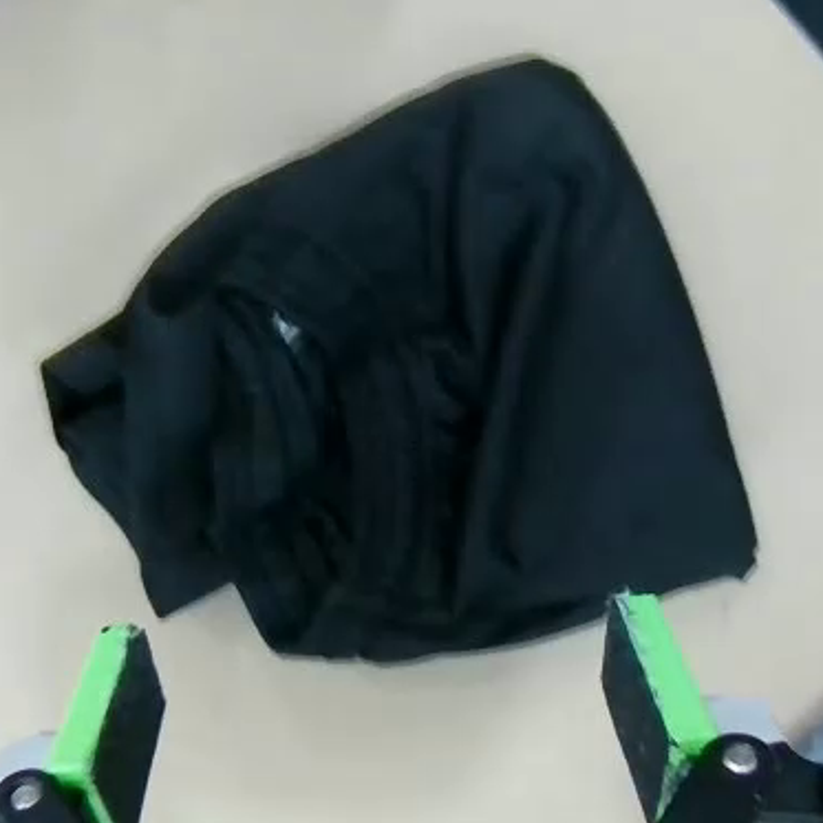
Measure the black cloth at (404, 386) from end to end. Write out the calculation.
True size ≈ 24.3 cm
Edges: (86, 485), (687, 300)
Apparent size = √((687 - 86)² + (485 - 300)²) = 629 px
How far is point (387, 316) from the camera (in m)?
0.278
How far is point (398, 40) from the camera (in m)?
0.300
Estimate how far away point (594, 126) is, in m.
0.279
